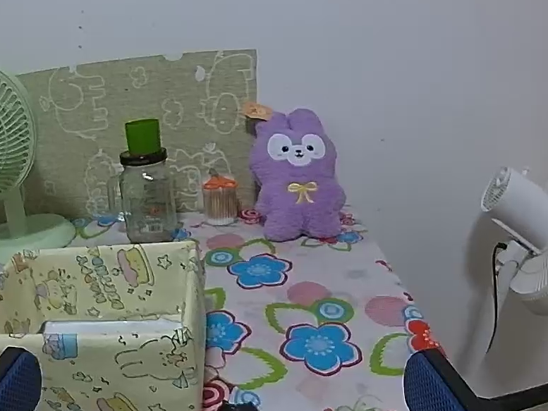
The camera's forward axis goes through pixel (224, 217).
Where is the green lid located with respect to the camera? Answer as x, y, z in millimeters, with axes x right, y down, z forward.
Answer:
(-118, -136, 614)
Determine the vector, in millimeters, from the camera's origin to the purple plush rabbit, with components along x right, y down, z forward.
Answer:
(104, -109, 654)
